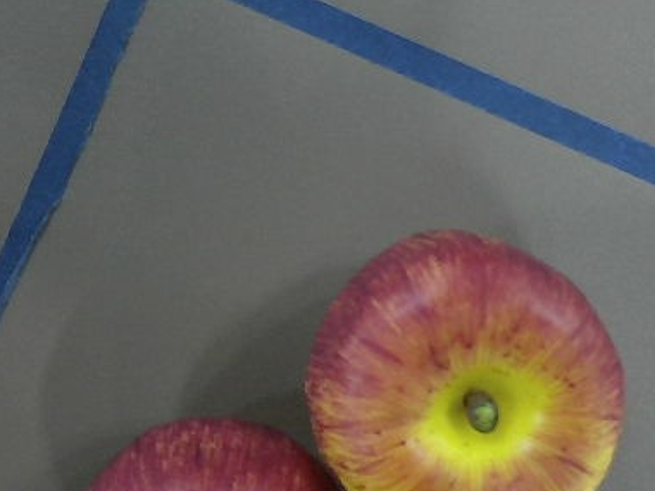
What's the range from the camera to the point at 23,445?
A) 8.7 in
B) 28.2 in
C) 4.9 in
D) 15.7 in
A
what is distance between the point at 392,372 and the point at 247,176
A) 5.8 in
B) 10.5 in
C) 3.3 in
C
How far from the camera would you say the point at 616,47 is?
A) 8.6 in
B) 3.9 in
A
